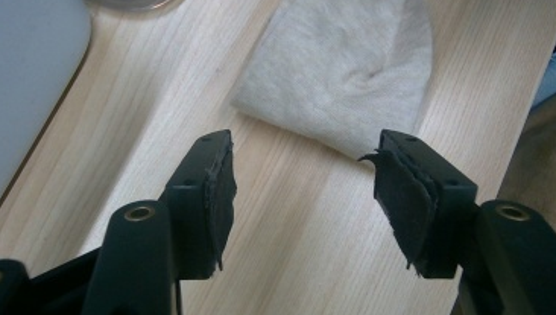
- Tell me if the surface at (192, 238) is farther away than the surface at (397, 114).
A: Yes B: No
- B
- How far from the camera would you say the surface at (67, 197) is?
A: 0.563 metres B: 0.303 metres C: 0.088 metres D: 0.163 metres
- D
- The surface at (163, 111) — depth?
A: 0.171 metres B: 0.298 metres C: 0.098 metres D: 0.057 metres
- A
